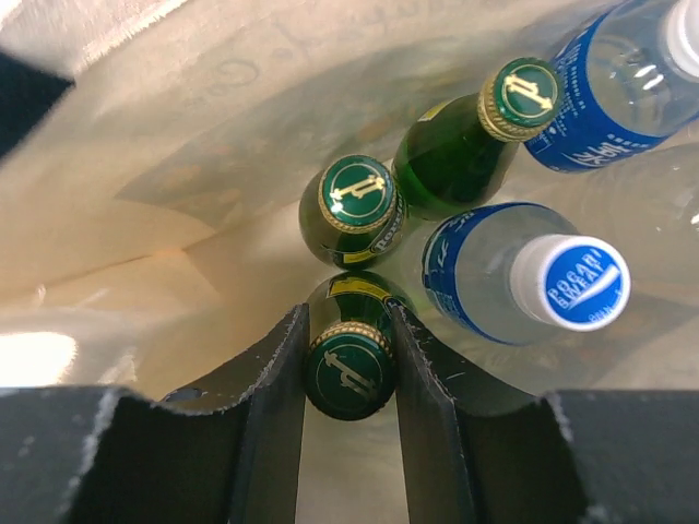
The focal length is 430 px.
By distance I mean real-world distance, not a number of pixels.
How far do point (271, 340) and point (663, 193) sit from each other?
17.8 cm

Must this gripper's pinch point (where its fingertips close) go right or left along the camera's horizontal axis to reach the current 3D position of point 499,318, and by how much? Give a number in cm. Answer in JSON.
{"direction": "right", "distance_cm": 5.8}

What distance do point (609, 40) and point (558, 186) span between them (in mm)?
94

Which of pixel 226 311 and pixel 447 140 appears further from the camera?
pixel 226 311

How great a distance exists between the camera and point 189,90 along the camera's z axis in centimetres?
14.2

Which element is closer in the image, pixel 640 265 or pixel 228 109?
pixel 228 109

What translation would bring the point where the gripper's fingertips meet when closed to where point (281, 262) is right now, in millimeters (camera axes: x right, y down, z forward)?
(-55, -18, 178)

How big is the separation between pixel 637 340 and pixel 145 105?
0.666 ft

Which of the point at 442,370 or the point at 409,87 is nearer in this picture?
the point at 442,370

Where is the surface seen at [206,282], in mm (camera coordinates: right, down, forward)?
(-111, 14, 322)

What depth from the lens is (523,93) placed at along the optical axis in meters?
0.148

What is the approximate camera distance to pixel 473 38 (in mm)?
184

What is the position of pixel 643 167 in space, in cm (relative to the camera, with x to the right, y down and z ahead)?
(13.2, -4.4, 19.2)

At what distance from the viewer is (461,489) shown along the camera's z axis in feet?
0.201

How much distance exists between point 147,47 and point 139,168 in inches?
2.79

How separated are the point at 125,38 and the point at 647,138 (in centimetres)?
19.3

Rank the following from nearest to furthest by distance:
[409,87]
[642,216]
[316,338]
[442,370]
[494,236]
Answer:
[442,370] < [316,338] < [494,236] < [642,216] < [409,87]

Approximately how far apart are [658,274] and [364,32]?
0.534ft

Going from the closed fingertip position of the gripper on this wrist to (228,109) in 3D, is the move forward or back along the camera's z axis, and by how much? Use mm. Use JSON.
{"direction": "forward", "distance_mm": 21}

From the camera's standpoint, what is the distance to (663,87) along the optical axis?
0.533 ft

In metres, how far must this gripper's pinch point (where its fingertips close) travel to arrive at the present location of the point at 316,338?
0.028

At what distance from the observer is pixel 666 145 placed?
0.186 m

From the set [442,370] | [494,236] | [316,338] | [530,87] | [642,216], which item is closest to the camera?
[442,370]

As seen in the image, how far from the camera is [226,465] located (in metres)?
0.057

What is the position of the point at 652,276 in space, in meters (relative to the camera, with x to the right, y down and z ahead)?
(0.135, 0.006, 0.191)

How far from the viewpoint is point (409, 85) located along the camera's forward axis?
21.8cm

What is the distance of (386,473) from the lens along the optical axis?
1.113ft
